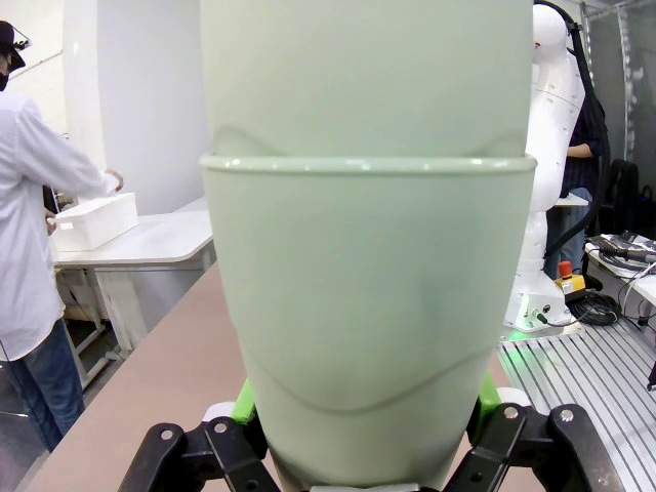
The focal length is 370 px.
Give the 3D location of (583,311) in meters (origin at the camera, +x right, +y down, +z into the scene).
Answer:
(0.667, 0.153, 0.807)

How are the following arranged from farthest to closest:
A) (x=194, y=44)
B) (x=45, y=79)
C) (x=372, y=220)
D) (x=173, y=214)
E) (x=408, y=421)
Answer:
(x=45, y=79), (x=194, y=44), (x=173, y=214), (x=408, y=421), (x=372, y=220)

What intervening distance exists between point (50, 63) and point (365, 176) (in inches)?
186.00

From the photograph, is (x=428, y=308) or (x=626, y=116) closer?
(x=428, y=308)

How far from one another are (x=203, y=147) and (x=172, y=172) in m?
0.544

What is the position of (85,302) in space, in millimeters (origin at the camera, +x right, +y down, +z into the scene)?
(-1880, 388, 2429)

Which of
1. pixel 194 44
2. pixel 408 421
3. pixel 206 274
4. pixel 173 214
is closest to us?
pixel 408 421

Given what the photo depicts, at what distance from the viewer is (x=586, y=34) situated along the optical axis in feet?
9.614

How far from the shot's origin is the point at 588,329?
2.472 feet

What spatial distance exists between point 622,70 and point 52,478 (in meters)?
4.554

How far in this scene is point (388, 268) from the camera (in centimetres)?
6.4

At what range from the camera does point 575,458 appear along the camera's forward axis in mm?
68

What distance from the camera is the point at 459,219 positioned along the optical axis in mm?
61

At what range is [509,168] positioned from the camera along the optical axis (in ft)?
0.197

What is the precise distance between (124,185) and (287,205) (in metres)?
2.100

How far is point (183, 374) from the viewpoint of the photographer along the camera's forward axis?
0.520 metres

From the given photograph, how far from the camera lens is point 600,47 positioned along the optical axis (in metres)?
2.804

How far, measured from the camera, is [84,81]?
150.4cm

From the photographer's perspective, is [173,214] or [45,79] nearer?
[173,214]

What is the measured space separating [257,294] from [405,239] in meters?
0.031

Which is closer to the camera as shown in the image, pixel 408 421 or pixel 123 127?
pixel 408 421

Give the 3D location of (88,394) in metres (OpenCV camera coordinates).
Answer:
(-1.393, 0.819, 1.729)

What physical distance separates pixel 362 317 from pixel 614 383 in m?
0.794
